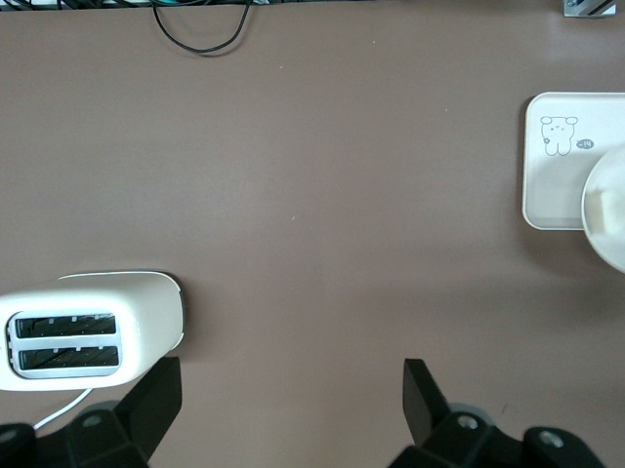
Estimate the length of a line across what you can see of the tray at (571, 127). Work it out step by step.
Actual span ≈ 22.1 cm
Edge pixels: (573, 93), (573, 229)
Span in the image = 229 − 93 = 136 px
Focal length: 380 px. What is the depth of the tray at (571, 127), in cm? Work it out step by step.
Distance = focal length × actual span ÷ span in the image = 380 × 22.1 ÷ 136 = 61.8 cm
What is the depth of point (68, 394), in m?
0.636
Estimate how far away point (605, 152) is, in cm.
61.1
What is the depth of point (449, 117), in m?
0.612
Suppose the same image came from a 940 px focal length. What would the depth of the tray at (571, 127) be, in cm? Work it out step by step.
Distance = focal length × actual span ÷ span in the image = 940 × 22.1 ÷ 136 = 152.8 cm
